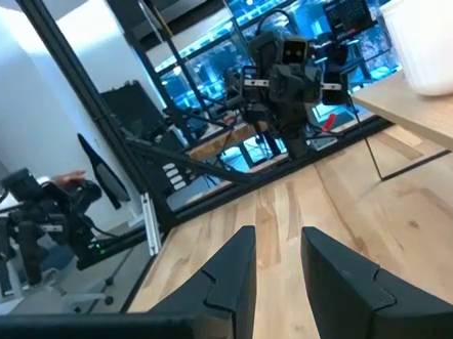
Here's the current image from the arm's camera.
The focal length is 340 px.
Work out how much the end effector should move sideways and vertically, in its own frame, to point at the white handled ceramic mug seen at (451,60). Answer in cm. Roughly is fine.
right 14, up 5
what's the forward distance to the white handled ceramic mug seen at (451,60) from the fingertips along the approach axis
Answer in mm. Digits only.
182
